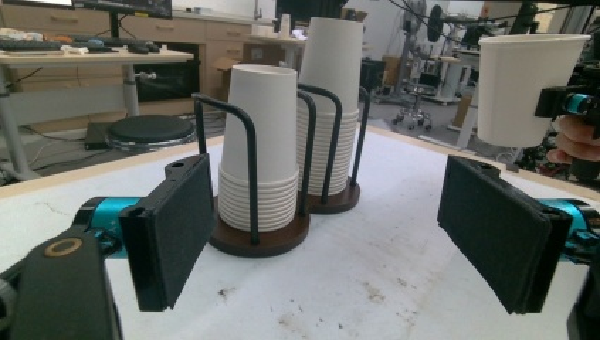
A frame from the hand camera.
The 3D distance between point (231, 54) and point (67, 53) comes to 184 centimeters.
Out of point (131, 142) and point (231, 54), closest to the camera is point (131, 142).
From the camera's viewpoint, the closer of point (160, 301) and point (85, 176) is point (160, 301).
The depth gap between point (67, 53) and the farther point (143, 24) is 105 centimeters.
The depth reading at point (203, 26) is 259 centimeters.
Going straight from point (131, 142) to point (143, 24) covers 162 centimeters.
